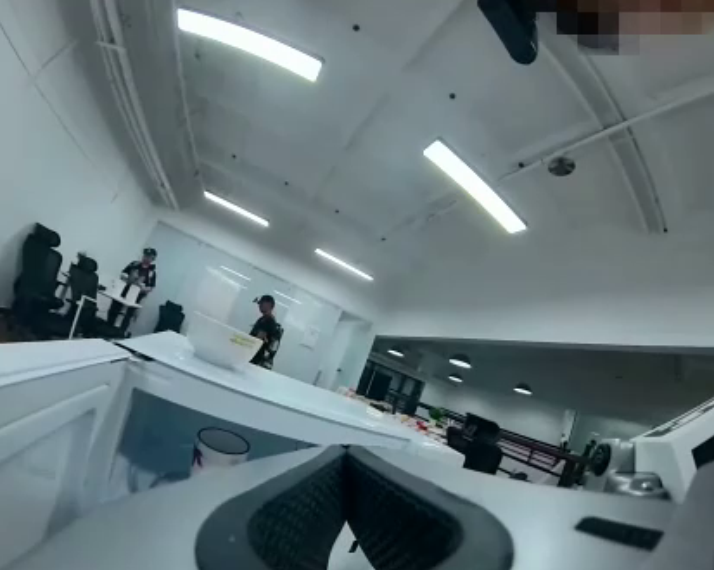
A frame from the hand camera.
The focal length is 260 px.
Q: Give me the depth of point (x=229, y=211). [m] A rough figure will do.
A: 5.3 m
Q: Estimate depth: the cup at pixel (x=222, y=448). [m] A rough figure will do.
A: 0.3 m
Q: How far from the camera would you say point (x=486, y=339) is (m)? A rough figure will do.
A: 3.2 m
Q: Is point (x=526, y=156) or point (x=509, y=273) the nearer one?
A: point (x=526, y=156)
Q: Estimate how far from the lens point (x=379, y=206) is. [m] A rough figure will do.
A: 4.3 m
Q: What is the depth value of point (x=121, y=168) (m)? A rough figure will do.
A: 3.0 m
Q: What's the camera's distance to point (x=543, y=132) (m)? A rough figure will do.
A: 2.1 m
